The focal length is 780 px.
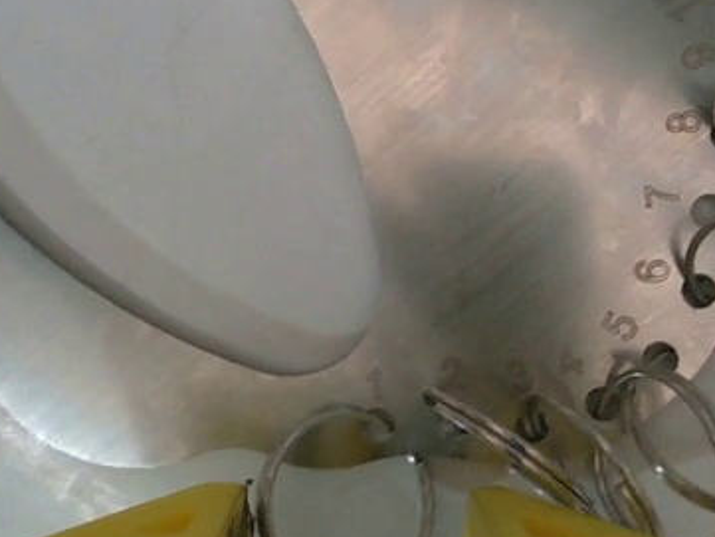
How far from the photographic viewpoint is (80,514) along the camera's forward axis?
111 millimetres

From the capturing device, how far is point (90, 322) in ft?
0.36

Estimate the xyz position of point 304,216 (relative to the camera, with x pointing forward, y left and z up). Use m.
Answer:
(0.106, 0.007, 0.007)

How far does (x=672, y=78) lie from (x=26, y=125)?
0.291ft

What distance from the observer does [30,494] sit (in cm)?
11.2

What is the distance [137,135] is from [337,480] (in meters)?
0.06

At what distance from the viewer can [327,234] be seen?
10.5cm

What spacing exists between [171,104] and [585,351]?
65 millimetres

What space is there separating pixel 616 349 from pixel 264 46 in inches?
2.44

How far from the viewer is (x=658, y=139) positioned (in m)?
0.10

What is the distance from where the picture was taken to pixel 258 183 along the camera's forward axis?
0.11 meters

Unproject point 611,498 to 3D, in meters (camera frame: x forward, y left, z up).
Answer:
(0.100, -0.032, -0.029)

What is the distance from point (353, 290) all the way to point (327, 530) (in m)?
0.03

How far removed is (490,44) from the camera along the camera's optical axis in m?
0.10

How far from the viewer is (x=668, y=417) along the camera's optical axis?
10.0cm

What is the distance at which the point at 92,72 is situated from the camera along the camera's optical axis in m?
0.11

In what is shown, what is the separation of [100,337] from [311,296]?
0.03m

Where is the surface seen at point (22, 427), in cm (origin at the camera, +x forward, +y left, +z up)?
(11.2, 4.8, -2.3)
